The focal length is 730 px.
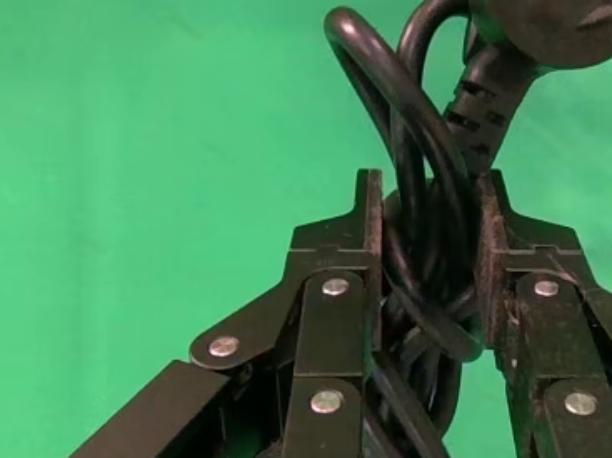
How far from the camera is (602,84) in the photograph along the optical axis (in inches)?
10.56

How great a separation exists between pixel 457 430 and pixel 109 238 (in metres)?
0.178

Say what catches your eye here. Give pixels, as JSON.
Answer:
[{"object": "bundled black power cord", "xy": [422, 140]}]

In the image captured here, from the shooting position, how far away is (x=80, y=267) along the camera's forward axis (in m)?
0.352

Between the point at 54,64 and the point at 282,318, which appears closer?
the point at 282,318

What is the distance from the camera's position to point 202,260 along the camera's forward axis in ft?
1.089

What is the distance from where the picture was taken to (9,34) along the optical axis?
13.46 inches

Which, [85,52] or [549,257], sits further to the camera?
[85,52]

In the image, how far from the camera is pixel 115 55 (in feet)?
1.075

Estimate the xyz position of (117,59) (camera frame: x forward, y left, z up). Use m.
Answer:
(0.328, 0.082, 0.075)

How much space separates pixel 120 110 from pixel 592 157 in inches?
8.04

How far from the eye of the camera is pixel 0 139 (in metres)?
0.353

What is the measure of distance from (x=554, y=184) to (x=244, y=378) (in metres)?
0.204

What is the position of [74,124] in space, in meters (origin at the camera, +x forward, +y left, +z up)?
(0.340, 0.104, 0.048)

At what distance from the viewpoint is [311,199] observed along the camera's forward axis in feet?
1.022

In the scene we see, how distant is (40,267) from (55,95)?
81mm

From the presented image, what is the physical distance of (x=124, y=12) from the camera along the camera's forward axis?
12.72 inches

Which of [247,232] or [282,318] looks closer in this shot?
[282,318]
